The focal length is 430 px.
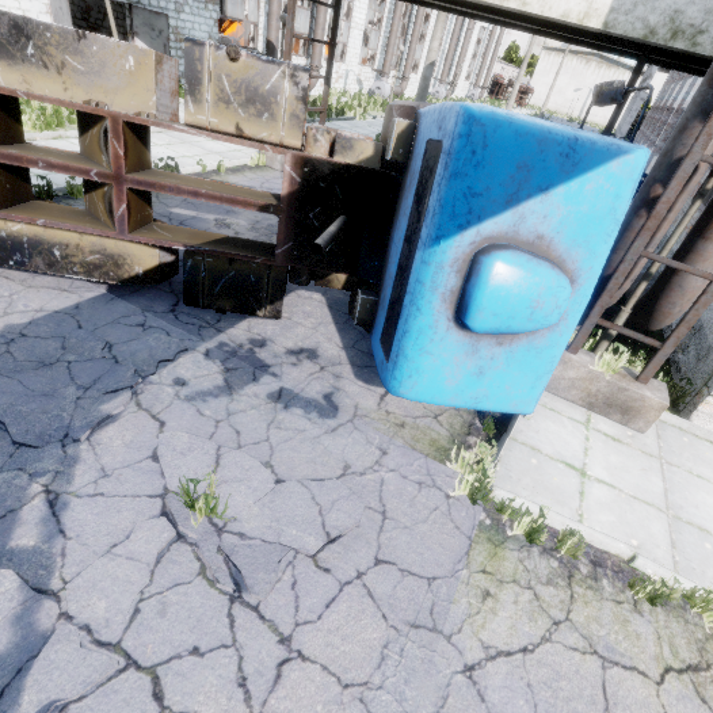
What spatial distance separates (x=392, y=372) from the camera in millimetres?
4664

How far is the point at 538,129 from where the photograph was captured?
11.6 feet

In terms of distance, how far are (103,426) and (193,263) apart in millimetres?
2608

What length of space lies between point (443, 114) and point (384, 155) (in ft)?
6.67

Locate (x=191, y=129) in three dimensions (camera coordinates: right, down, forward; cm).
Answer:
(-189, -259, 519)

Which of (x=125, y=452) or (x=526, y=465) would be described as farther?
(x=526, y=465)

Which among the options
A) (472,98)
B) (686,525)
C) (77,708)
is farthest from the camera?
(472,98)

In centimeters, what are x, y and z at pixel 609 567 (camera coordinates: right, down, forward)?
(251, 210, 413)

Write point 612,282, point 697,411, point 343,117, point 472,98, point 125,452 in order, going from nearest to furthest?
1. point 125,452
2. point 612,282
3. point 697,411
4. point 343,117
5. point 472,98

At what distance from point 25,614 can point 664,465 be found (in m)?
6.88

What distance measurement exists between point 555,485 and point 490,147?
3.66 meters

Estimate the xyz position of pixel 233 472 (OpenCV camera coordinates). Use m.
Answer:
(-1.17, 1.12, 4.14)

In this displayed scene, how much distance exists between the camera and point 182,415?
183 inches

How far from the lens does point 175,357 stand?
5.32 m

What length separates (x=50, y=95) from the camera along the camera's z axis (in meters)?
5.14

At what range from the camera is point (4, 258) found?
5861 mm

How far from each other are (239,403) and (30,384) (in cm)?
206

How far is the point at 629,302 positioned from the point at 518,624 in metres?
4.67

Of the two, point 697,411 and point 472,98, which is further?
point 472,98

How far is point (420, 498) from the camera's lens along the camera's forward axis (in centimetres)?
437

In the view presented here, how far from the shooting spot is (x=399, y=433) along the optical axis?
5084 millimetres

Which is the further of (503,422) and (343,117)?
(343,117)

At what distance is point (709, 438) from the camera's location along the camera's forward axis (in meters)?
6.21
